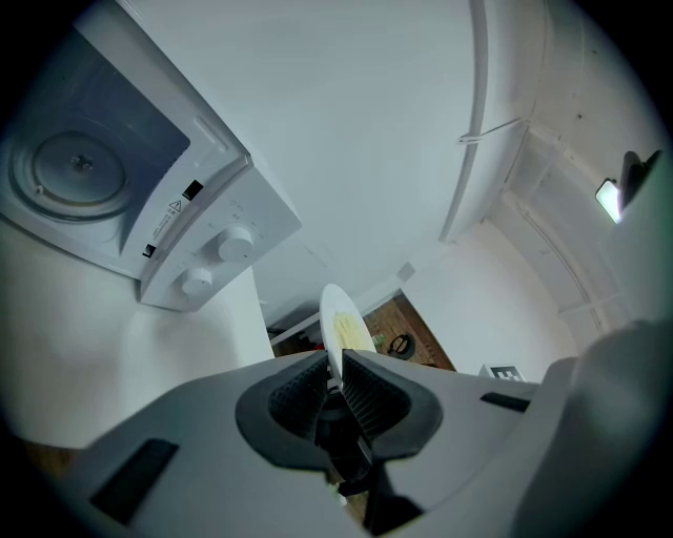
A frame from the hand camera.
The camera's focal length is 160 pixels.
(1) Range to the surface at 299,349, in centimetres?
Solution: 188 cm
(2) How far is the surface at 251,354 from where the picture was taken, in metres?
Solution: 0.31 m
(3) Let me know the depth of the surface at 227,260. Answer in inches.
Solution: 6 in
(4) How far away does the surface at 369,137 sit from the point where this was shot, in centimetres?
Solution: 51 cm
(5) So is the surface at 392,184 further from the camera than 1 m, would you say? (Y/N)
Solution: N
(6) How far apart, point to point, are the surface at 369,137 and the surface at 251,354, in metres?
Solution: 0.80 m
